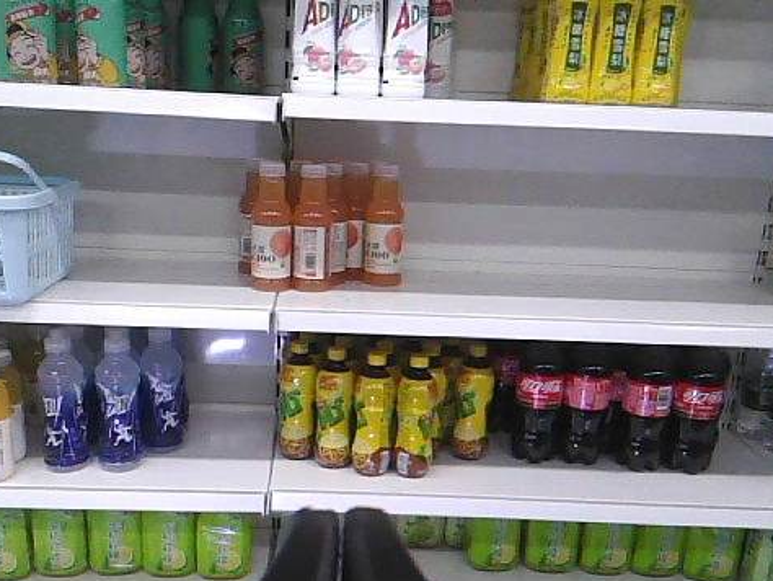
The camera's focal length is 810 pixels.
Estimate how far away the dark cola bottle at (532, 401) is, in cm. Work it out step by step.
Physical size ≈ 7.2 cm
Opposite edges: (516, 400), (560, 404)
Size in pixels = √((560 − 516)² + (404 − 400)²) = 44 px
Distance = focal length × physical size ÷ size in pixels = 810 × 7.2 ÷ 44 = 132.5 cm
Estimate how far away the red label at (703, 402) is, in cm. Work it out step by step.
Physical size ≈ 8.0 cm
Opposite edges: (674, 399), (723, 404)
Size in pixels = √((723 − 674)² + (404 − 399)²) = 49 px
Distance = focal length × physical size ÷ size in pixels = 810 × 8.0 ÷ 49 = 132.2 cm
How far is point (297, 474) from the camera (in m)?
1.333
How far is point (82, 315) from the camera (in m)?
1.164
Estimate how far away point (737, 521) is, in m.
1.282
